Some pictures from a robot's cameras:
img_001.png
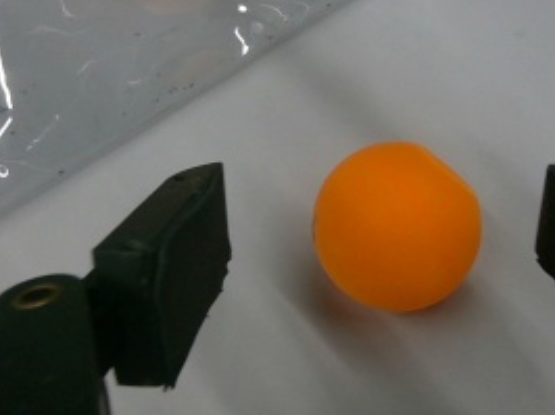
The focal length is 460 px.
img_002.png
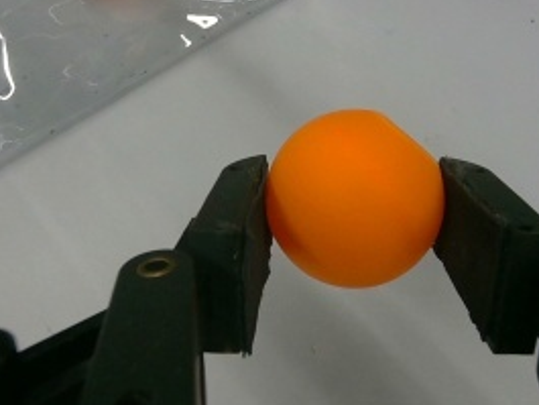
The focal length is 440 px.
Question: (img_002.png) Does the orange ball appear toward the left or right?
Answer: right

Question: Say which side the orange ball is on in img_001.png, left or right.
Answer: right

